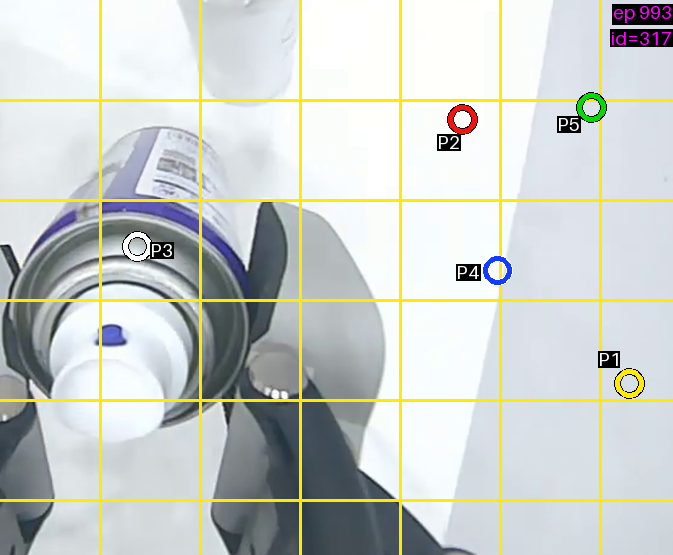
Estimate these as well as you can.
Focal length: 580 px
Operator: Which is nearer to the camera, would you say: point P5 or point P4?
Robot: point P4
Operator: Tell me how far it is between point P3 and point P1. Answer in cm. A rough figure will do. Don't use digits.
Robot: ninety-seven centimetres
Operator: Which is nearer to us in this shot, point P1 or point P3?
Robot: point P3
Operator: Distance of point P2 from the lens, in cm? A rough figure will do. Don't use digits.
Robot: twenty-six centimetres
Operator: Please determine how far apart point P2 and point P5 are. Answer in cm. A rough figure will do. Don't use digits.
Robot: seventy-six centimetres
